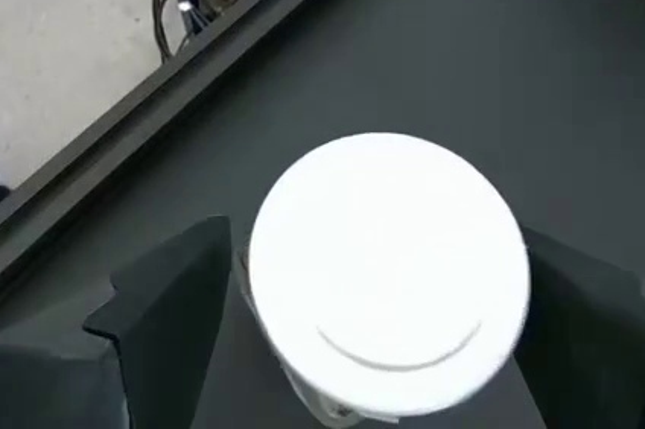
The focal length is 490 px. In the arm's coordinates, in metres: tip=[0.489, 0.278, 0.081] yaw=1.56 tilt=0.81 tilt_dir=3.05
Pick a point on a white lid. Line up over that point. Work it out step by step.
White lid: at (390, 285)
Where the gripper would land: (353, 246)
Offset right in the image ≈ 0.000 m
Offset up in the image ≈ -0.015 m
Image right, in the arm's axes = (cos(yaw), sin(yaw)) = (cos(1.56), sin(1.56)) = (0.011, 1.000)
Image up, in the arm's axes = (-sin(yaw), cos(yaw)) = (-1.000, 0.011)
Move = offset right * image right + offset up * image up = 0.000 * (0.011, 1.000) + (-0.015) * (-1.000, 0.011) = (0.015, 0.000) m
Goal = tip + move = (0.489, 0.278) + (0.015, 0.000) = (0.504, 0.278) m
Length of the move = sqrt(0.015^2 + 0.000^2) = 0.015 m
Lined up to begin with (within 0.02 m)? 0.015 < 0.02, so yes
